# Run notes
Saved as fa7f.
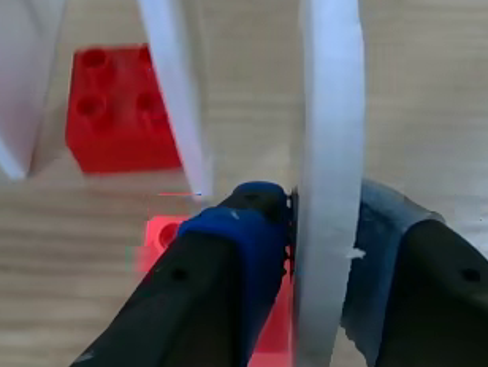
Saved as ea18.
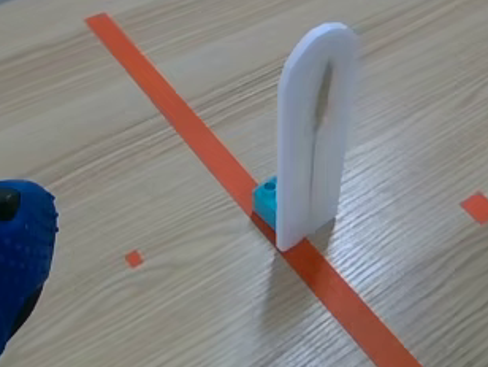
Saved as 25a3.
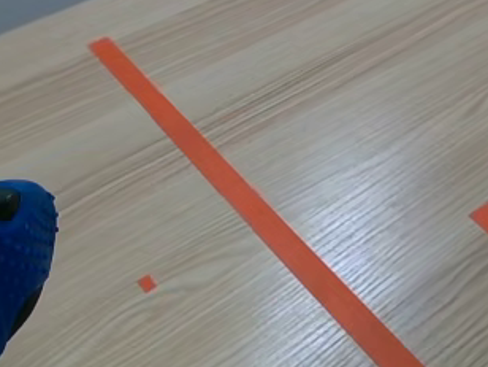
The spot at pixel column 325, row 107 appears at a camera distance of 47 cm.
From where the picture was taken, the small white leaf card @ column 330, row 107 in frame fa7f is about 9 cm away.
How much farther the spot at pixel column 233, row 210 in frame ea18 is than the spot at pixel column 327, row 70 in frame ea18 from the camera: 11 cm.
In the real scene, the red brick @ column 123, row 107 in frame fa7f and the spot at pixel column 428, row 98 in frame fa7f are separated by 9 cm, point to point.
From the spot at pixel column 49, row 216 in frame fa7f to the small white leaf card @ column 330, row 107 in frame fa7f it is 11 cm.
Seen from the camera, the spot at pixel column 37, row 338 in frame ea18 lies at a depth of 34 cm.
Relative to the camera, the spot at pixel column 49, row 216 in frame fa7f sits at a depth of 18 cm.
